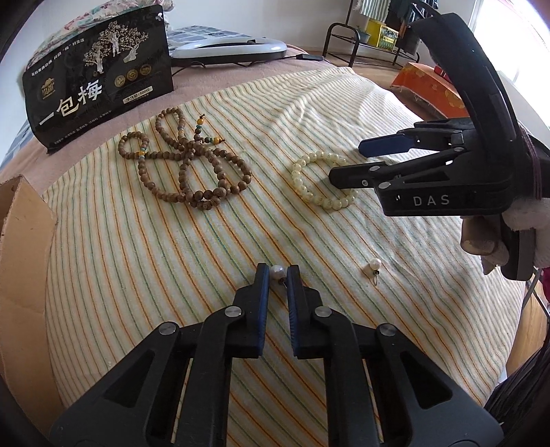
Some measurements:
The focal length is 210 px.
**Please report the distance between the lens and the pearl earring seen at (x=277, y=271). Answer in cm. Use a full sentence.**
In this image, the depth of the pearl earring seen at (x=277, y=271) is roughly 12.1 centimetres.

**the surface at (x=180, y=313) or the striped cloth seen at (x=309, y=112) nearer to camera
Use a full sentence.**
Depth-wise, of the surface at (x=180, y=313) and the striped cloth seen at (x=309, y=112), the nearer is the surface at (x=180, y=313).

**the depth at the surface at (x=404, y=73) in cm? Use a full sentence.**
From the viewpoint of this photo, the surface at (x=404, y=73) is 104.7 centimetres away.

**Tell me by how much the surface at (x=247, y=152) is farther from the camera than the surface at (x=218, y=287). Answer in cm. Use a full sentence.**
The extra depth of the surface at (x=247, y=152) over the surface at (x=218, y=287) is 6.0 centimetres.

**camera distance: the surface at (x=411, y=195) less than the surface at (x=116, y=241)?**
Yes.

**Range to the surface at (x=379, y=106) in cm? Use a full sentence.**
From where the picture was taken, the surface at (x=379, y=106) is about 26.6 centimetres away.

